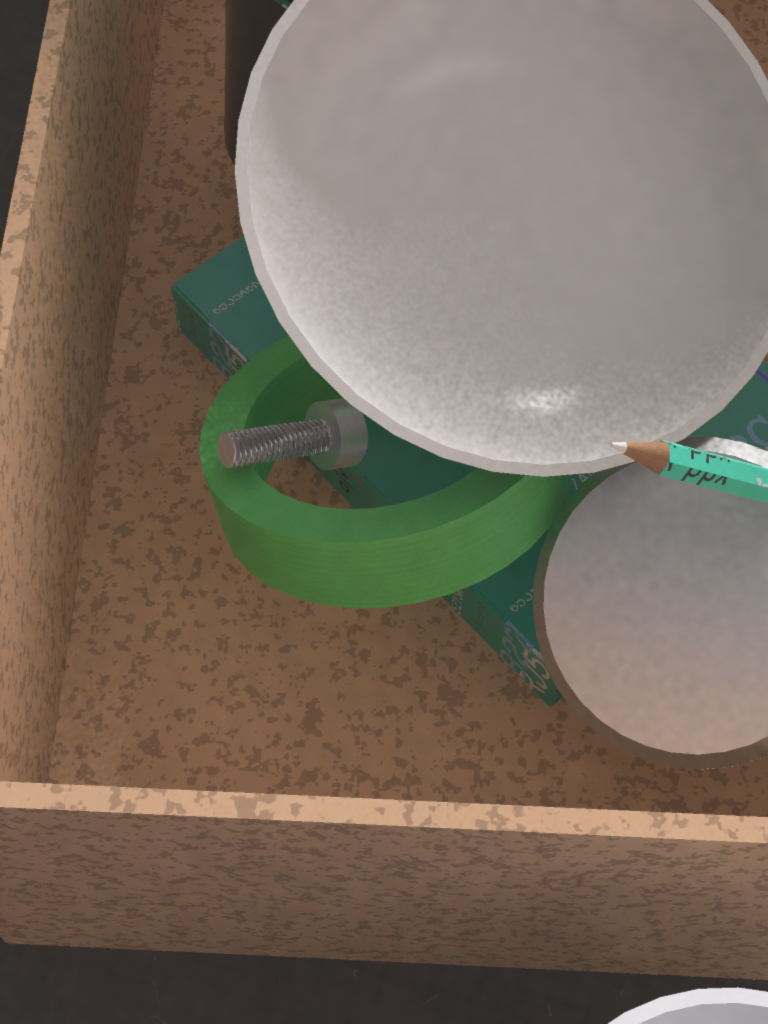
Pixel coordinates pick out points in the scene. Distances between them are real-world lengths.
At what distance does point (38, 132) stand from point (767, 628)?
0.226 m

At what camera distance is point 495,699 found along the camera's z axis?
480 millimetres

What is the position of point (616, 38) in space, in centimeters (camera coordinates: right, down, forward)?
(6.4, -13.0, 45.2)

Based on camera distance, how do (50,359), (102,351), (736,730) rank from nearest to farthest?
(736,730)
(50,359)
(102,351)

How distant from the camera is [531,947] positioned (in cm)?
42.6

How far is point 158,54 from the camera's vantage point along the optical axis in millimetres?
597

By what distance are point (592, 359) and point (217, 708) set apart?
0.147m

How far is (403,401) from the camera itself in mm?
419

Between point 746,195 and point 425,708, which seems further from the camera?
point 425,708

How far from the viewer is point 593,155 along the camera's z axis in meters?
0.457

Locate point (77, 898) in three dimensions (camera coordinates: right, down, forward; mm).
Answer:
(-75, 95, 403)

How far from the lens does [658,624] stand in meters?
0.420

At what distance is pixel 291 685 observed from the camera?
1.579 feet

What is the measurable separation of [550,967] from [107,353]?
234 mm

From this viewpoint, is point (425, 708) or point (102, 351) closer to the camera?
point (425, 708)

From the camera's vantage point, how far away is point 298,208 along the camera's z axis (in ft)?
1.400

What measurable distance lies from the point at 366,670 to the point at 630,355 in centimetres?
12.1

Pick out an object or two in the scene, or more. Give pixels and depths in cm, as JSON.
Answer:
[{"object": "bolt", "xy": [315, 437], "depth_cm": 44.8}]
